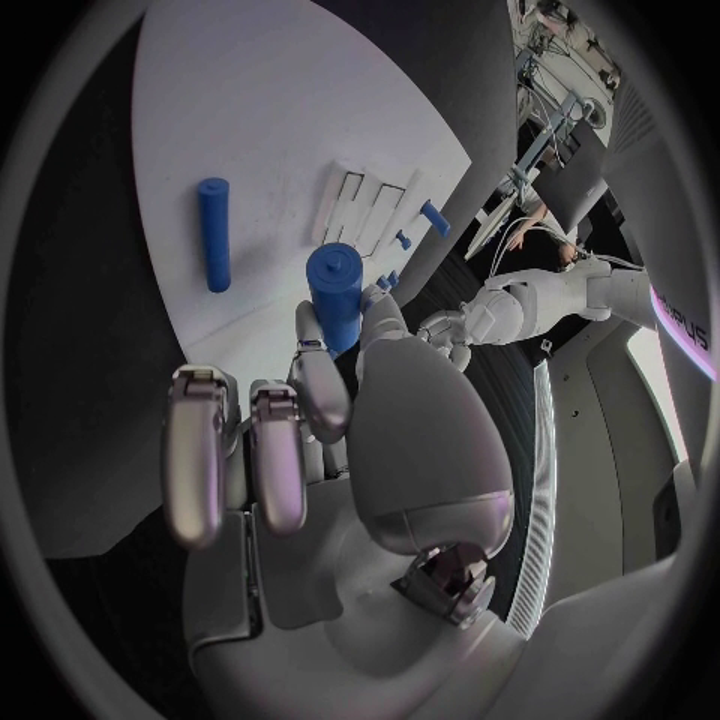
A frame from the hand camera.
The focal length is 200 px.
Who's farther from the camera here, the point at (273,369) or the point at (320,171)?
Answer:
The point at (273,369)
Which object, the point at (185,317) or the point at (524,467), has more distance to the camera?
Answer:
The point at (524,467)
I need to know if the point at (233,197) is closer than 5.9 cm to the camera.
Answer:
No
